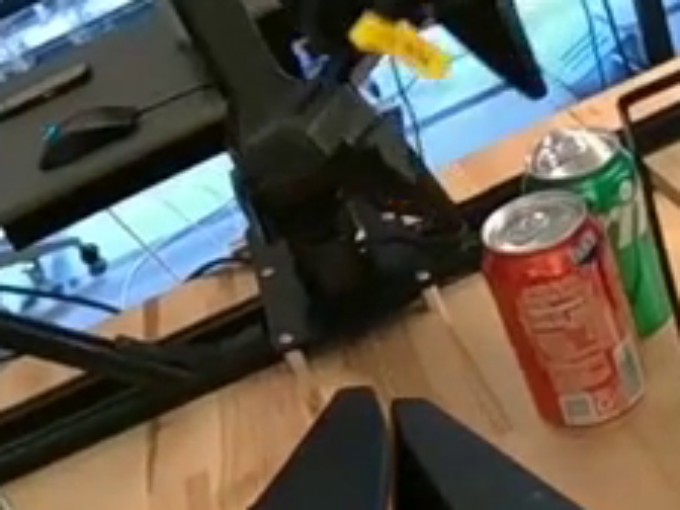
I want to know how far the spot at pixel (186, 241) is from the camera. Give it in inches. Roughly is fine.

It's about 113 in away.

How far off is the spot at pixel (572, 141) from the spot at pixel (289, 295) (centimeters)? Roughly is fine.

Straight line: 27 cm.

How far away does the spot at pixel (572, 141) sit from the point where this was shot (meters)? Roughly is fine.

Around 0.56 m.

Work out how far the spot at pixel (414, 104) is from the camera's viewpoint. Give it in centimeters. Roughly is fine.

318 cm or so.

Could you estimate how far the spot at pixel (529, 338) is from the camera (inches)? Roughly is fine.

About 20 in from the camera.

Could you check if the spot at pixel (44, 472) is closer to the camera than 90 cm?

Yes

